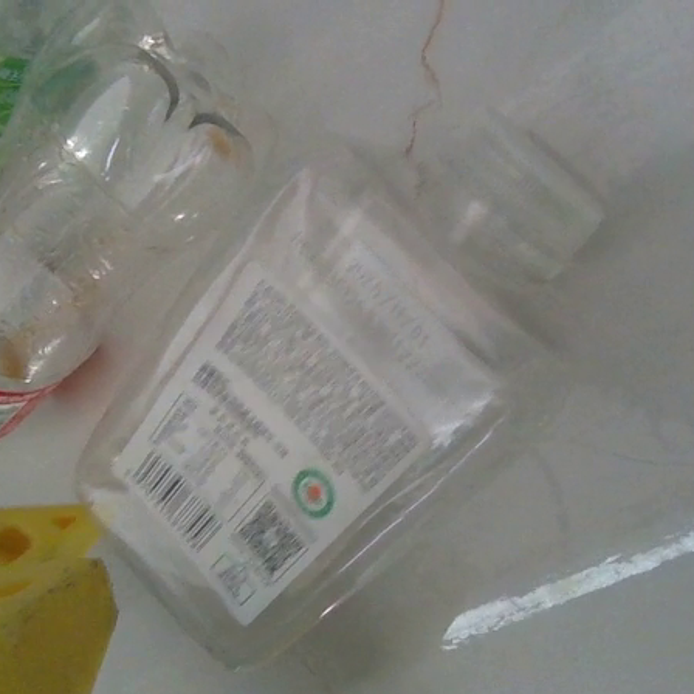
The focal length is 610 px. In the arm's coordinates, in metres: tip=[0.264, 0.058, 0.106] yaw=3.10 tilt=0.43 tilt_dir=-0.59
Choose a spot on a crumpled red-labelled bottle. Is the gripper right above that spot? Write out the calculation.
Crumpled red-labelled bottle: pixel (5, 310)
Spot straight below the gripper: (529, 414)
Gap right in the picture: about -0.147 m
Gap up in the picture: about 0.029 m
Picture right, in the arm's axes = (cos(yaw), sin(yaw)) = (cos(3.10), sin(3.10)) = (-0.999, 0.042)
Picture up, in the arm's axes = (-sin(yaw), cos(yaw)) = (-0.042, -0.999)
Move = gap right * picture right + gap up * picture up = -0.147 * (-0.999, 0.042) + 0.029 * (-0.042, -0.999) = (0.146, -0.035) m
New position = tip + move = (0.264, 0.058) + (0.146, -0.035) = (0.410, 0.023) m
Distance to move = sqrt(0.146^2 + (-0.035)^2) = 0.150 m
Lined up (within 0.02 m)? 0.150 >= 0.02, so no
